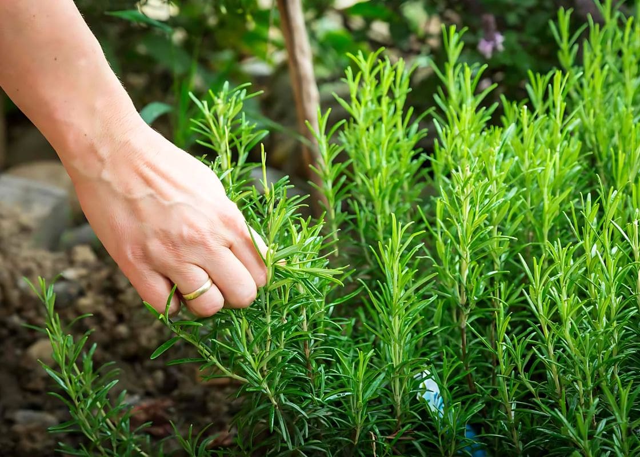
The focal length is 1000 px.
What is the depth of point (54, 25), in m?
0.541
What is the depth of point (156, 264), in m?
0.544
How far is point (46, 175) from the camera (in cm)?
135.9
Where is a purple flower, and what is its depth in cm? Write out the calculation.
Location: (490, 37)
Endpoints: (490, 14), (490, 57)
Apparent span = 57 - 14 = 43 px
Real span ≈ 4.5 cm
Depth = focal length * real span / apparent span = 1000 * 4.5 / 43 = 104.7 cm
